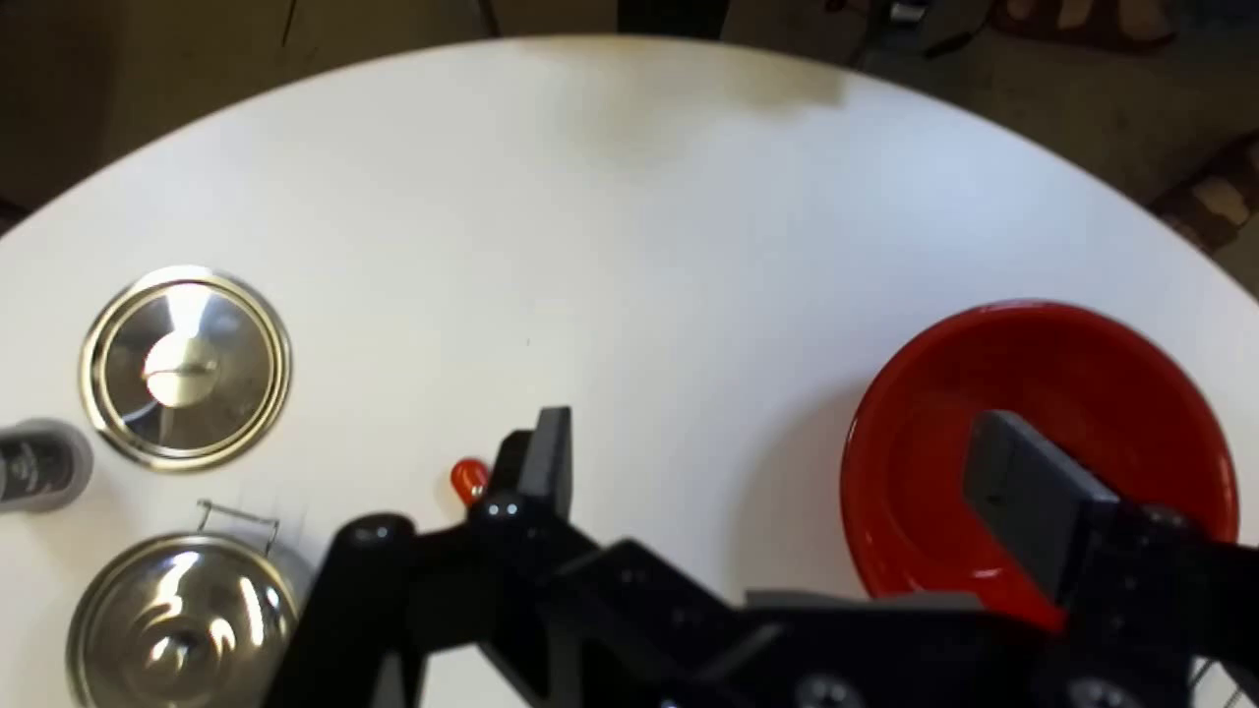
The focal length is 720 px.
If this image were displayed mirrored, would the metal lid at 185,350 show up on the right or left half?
right
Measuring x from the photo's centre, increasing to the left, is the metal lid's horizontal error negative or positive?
positive
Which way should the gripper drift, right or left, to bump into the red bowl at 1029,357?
right
